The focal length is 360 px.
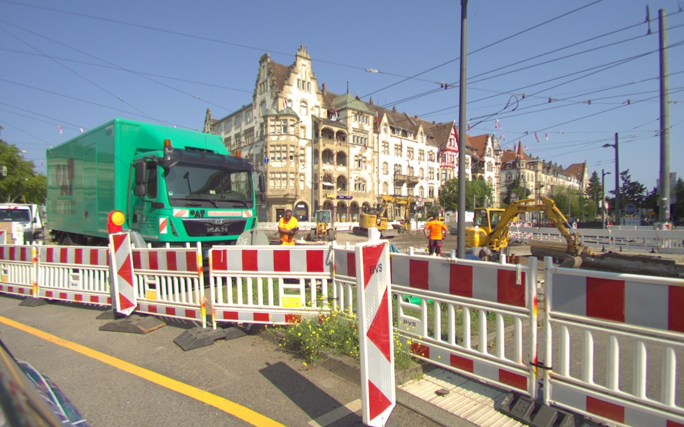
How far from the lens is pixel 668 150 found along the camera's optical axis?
68.4 ft

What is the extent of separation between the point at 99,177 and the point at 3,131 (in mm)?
69218

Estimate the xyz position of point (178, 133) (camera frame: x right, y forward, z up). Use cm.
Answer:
(-346, 755, 166)

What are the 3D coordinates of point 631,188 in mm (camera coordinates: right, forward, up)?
(26167, 33128, 2169)

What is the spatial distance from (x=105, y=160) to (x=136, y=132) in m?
0.94

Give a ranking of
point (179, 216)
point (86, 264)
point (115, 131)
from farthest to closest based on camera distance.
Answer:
1. point (115, 131)
2. point (179, 216)
3. point (86, 264)

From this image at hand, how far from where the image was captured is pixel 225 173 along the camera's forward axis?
875 centimetres

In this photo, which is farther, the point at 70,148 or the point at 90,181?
the point at 70,148

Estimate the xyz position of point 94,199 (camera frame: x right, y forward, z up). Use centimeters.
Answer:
(-583, 839, 32)

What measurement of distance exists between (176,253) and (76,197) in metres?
6.70

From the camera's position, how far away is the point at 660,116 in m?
21.1

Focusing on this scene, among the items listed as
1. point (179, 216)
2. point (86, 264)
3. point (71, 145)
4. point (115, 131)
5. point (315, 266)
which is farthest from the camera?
point (315, 266)

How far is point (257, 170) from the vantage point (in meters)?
8.31

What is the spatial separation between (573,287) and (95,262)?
12198 millimetres

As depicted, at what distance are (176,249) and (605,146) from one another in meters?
39.0

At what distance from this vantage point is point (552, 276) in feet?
43.9

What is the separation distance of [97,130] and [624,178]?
1620 inches

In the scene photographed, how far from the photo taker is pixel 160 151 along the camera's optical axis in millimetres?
7057

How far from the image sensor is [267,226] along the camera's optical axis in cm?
426

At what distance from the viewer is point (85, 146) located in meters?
8.74

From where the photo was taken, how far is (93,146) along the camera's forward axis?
8.41 m

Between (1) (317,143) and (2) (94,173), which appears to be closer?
(2) (94,173)

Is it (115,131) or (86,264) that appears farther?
(115,131)
